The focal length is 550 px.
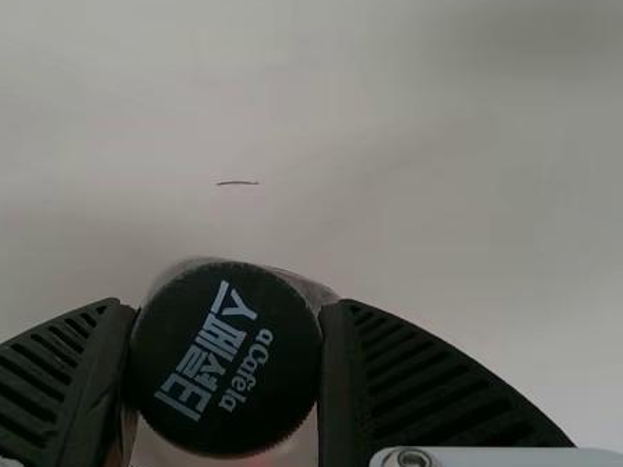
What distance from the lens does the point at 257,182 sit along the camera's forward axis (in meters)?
0.31

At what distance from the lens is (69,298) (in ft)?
0.91

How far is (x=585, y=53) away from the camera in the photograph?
0.36m

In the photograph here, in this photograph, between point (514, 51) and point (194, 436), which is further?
point (514, 51)

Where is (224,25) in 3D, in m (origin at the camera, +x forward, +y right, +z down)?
(0.341, -0.054, -0.128)

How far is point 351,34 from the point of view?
0.35m

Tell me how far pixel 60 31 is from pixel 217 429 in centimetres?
30.8

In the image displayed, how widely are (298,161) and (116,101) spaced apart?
113 mm

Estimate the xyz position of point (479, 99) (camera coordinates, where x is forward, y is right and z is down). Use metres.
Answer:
(0.343, 0.101, -0.080)

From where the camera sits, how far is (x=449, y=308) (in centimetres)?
29.8

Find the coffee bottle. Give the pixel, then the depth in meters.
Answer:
(225, 357), 0.107 meters

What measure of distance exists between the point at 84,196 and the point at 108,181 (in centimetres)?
1.6

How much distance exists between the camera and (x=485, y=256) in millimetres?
310

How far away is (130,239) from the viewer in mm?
290

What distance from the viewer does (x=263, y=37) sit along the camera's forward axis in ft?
1.12

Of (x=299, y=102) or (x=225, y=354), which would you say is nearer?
(x=225, y=354)

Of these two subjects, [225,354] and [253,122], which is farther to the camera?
[253,122]

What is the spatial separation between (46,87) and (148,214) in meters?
0.10
